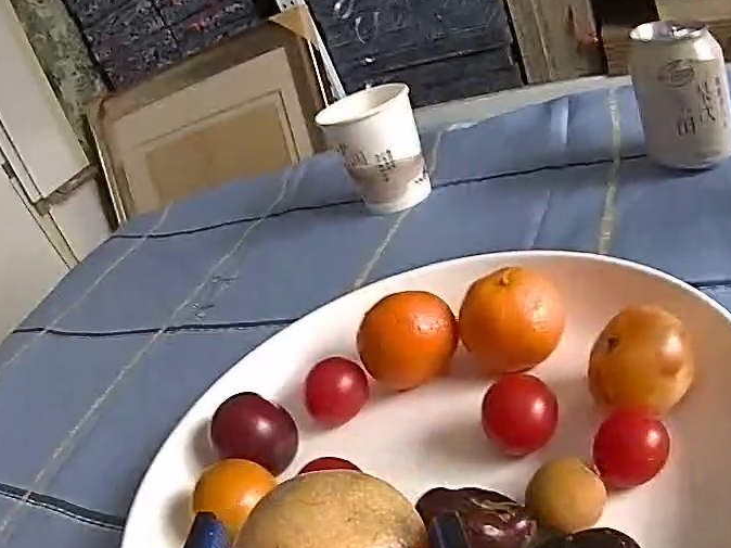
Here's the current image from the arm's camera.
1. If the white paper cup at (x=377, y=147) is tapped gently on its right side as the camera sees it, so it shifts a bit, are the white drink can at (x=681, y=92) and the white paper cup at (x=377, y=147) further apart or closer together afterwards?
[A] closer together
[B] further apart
[B]
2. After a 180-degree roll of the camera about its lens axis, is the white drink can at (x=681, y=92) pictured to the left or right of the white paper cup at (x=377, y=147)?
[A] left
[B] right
[A]
